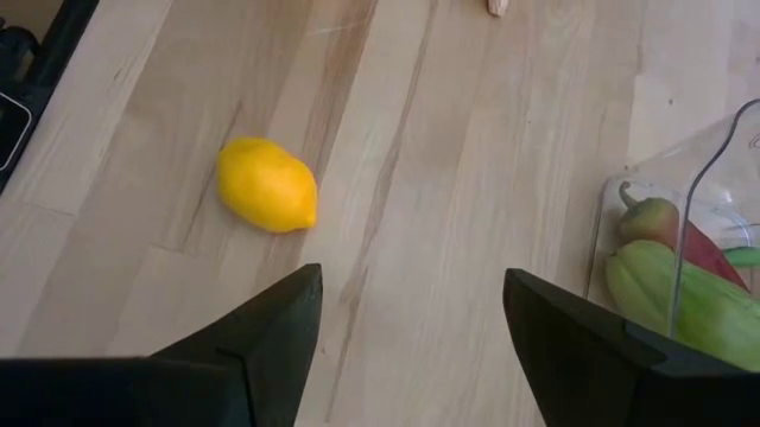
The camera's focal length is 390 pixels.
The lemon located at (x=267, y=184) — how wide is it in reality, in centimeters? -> 5.6 centimeters
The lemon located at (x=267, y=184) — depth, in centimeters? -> 21.9 centimeters
